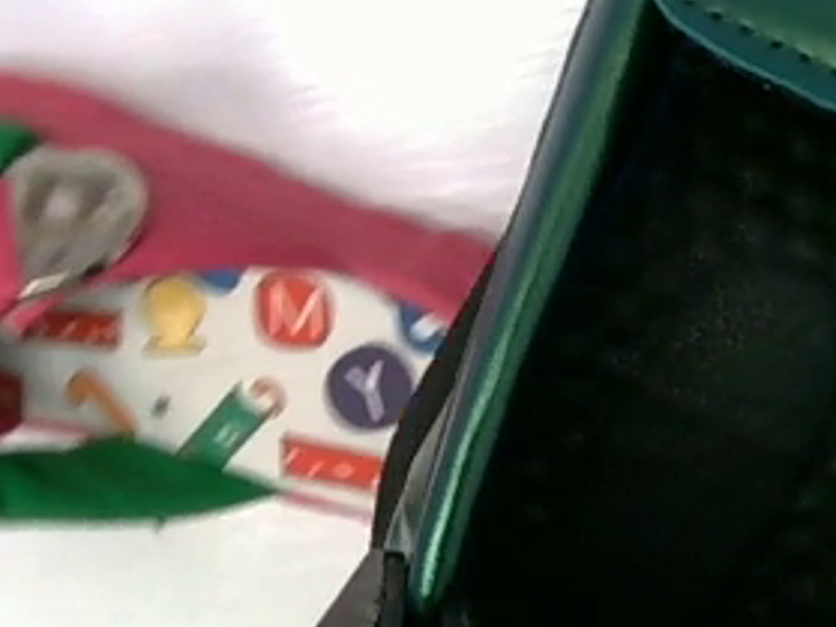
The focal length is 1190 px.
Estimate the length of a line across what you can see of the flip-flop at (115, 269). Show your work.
True size ≈ 11.9 cm
Opposite edges: (24, 517), (168, 129)
Size in pixels = √((168 − 24)² + (517 − 129)²) = 414 px
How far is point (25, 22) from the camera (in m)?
0.356
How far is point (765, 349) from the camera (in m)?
0.171
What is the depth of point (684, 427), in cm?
17.3
